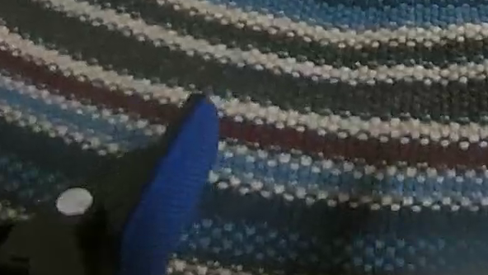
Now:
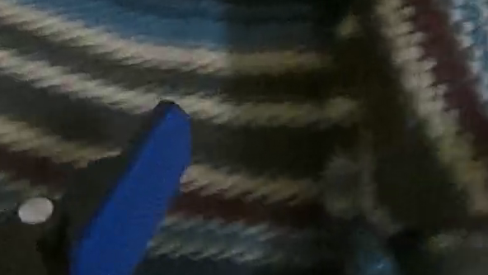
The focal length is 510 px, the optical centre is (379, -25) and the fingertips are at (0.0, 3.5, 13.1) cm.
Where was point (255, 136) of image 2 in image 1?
[465, 91]
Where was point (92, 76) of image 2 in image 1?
[306, 58]
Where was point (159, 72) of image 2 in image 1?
[368, 49]
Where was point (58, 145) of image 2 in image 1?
[278, 114]
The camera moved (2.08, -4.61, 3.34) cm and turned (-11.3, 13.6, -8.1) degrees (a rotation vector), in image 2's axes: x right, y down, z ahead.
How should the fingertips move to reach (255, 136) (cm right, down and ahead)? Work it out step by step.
In image 1: (465, 91)
Lens distortion: noticeable, but triangulation still works here
Without the rotation = (465, 91) rotated by (11.3, -13.6, 8.1) degrees = (333, -10)
Parallax in y = -10 - 136 = -146 px
Pixels from centre = -10 - (-25) = 15 px
Depth = (focal length * move down - pixels from centre * move ahead) / parallax = (510 * (-4.61) - 15 * 3.34) / (-146) = (-2351.1 - 50.1) / (-146) = -2401.2 / (-146) = 16.4 cm
Right of the camera ~ -4.3 cm
Down from the camera ~ 5.5 cm
From the fingertips = (right, down, depth) - fingertips = (-4.3, 5.5, 16.4) - (0.0, 3.5, 13.1) = (-4.3, 2.0, 3.3) cm
Between the fingers? no
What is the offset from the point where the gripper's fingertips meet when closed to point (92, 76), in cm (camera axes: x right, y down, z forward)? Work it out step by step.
In image 1: (306, 58)
Lens distortion: too large to triangulate
Estimated depth ~ 14.8 cm
Right of the camera ~ -9.6 cm
Down from the camera ~ 3.4 cm
From the fingertips = (right, down, depth) - fingertips = (-9.6, 3.4, 14.8) - (0.0, 3.5, 13.1) = (-9.6, -0.1, 1.7) cm
Between the fingers? no
